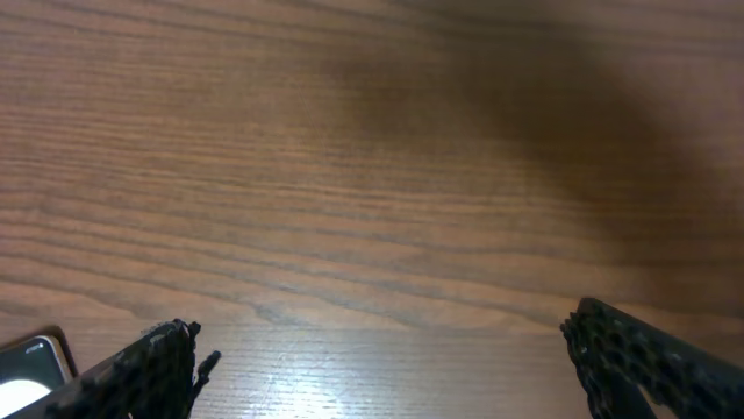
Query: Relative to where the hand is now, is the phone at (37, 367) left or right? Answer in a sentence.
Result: The phone at (37, 367) lies to the gripper's left.
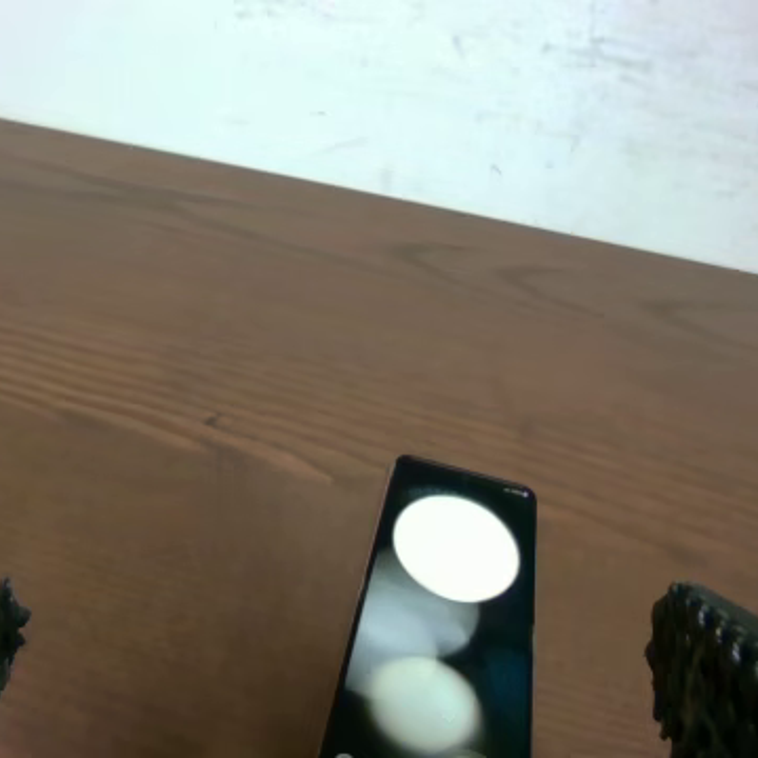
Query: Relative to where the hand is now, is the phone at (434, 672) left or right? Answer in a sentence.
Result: The phone at (434, 672) lies to the gripper's right.
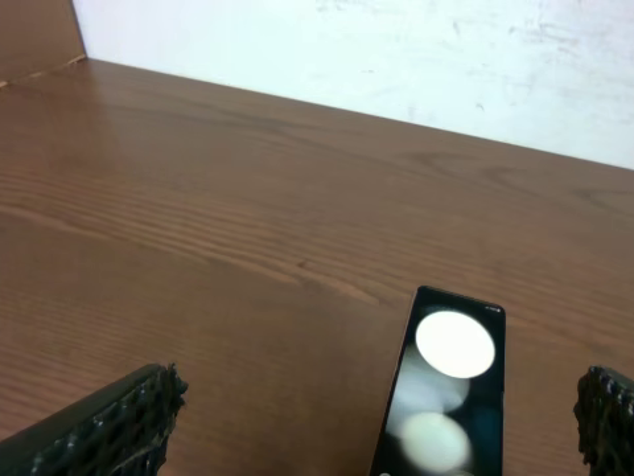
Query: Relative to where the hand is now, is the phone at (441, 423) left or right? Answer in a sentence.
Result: The phone at (441, 423) lies to the gripper's right.
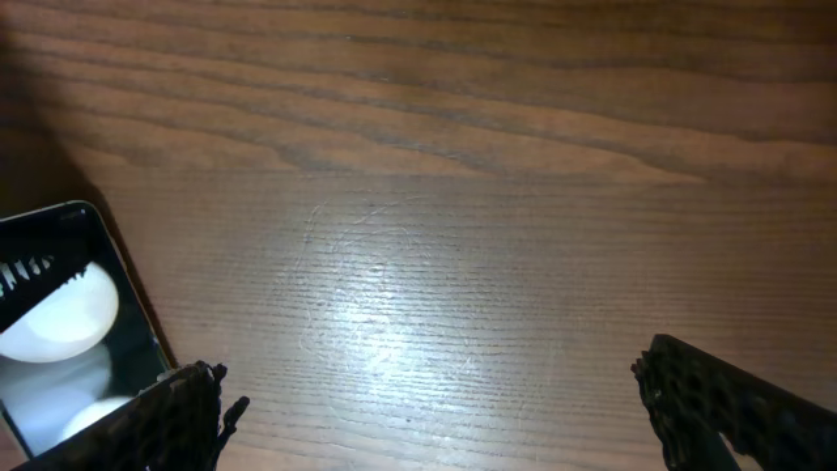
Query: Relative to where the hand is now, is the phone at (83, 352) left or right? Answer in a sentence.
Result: The phone at (83, 352) lies to the gripper's left.
